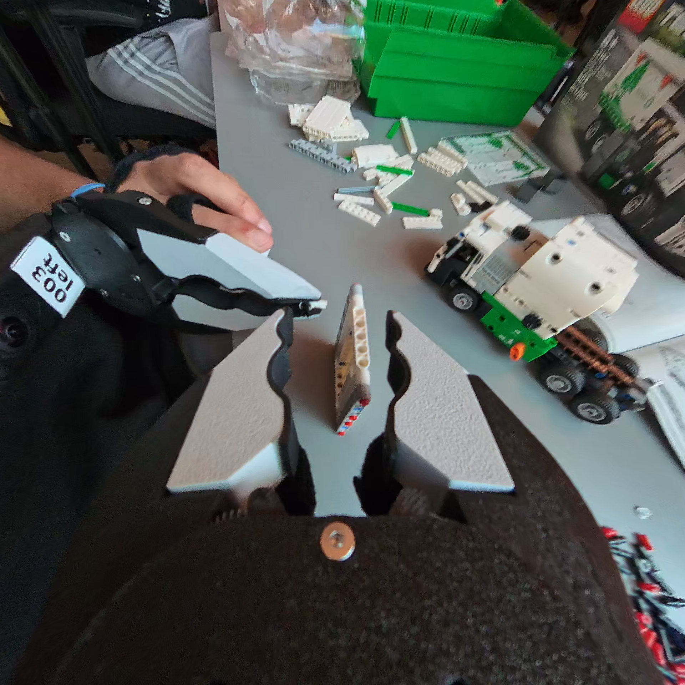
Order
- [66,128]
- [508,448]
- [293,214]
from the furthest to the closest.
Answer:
1. [66,128]
2. [293,214]
3. [508,448]

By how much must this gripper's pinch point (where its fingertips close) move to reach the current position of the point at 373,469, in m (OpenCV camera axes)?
(0.024, 0.108, 0.058)

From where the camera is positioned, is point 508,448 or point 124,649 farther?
point 508,448

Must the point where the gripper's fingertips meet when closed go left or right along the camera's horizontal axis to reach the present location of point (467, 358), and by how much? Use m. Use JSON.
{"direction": "right", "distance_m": 0.117}

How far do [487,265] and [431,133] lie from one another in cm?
33.3

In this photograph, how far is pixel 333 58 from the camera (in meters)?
0.409

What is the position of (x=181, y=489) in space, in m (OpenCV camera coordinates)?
(-0.034, 0.031, 0.061)

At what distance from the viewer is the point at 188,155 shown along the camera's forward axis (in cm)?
16.0

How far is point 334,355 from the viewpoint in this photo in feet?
0.814

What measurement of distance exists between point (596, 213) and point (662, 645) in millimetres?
471

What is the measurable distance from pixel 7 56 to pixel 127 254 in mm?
693

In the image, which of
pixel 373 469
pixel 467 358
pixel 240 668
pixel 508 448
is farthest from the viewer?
pixel 467 358

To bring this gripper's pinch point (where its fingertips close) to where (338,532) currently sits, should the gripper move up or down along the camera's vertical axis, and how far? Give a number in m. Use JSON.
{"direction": "down", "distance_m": 0.049}

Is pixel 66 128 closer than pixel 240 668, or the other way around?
pixel 240 668

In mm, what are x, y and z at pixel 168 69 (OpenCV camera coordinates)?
(-436, -687, 722)

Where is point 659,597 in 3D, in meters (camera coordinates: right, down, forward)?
(0.218, 0.175, 0.198)

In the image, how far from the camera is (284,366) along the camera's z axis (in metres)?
0.108

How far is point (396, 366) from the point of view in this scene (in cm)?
10.3

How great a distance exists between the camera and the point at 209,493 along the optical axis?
0.200 feet

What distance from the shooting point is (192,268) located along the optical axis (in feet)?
0.528

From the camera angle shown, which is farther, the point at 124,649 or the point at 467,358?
the point at 467,358

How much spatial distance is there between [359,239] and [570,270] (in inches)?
7.64

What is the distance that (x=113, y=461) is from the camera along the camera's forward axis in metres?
0.203

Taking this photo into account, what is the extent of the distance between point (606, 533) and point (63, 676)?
302 mm

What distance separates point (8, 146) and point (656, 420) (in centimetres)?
63.3

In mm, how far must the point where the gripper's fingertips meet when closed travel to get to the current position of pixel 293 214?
218

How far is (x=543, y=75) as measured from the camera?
0.430 meters
